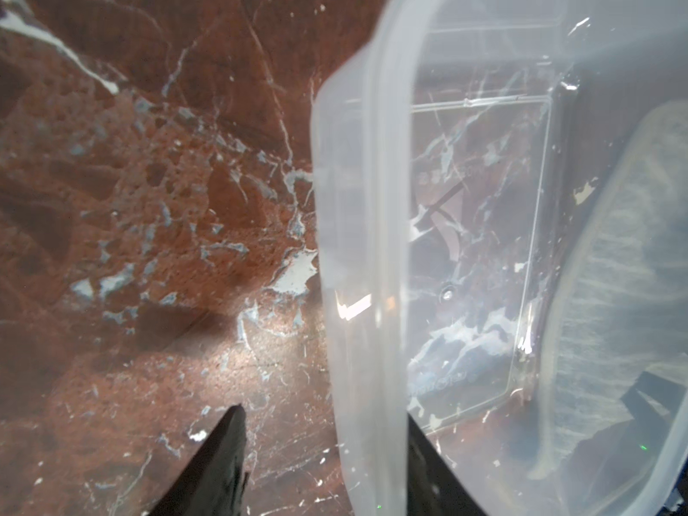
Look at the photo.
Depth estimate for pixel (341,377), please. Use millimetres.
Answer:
138 mm
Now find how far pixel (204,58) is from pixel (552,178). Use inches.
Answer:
6.3 in
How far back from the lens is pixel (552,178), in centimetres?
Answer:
15.2 cm
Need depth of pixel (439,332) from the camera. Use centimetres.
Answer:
15.4 cm
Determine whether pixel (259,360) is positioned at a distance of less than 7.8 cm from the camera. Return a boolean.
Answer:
False
